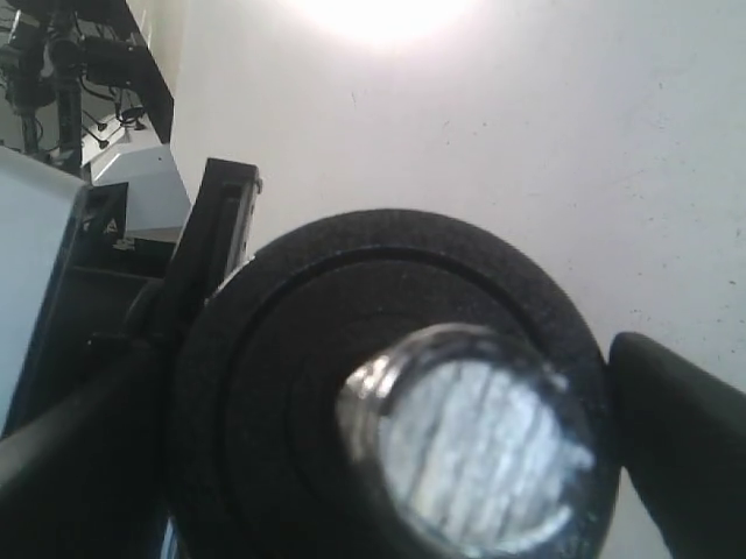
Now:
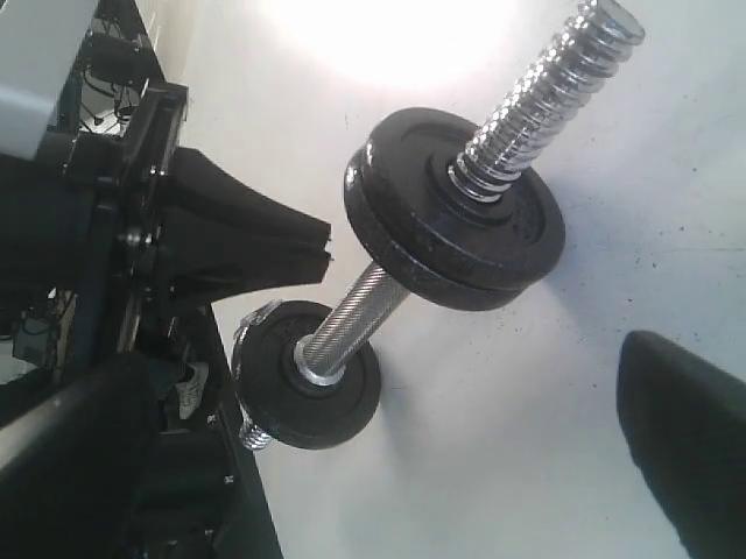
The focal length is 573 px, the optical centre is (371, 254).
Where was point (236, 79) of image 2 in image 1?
[232, 67]
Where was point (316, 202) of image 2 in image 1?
[329, 191]
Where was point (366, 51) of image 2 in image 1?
[370, 17]
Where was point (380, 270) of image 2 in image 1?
moved
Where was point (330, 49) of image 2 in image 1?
[329, 20]
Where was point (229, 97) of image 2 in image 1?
[226, 87]
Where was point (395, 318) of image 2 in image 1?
hidden
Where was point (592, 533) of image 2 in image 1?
out of view
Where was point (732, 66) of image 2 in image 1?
out of view
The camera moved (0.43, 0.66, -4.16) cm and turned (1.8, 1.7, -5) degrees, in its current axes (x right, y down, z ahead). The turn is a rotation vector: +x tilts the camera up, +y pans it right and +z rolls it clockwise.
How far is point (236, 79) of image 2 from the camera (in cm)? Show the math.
Match in image 1: (232, 67)
Lens distortion: small
Corrected for the turn = (232, 67) rotated by (-1.8, -1.7, 5) degrees = (231, 73)
Parallax in y = 73 - 79 = -6 px, too small to triangulate
Depth: about 68.8 cm
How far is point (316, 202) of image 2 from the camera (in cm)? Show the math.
Match in image 1: (329, 191)
Lens distortion: small
Corrected for the turn = (329, 191) rotated by (-1.8, -1.7, 5) degrees = (317, 205)
Parallax in y = 205 - 202 = 3 px, too small to triangulate
Depth: about 46.5 cm
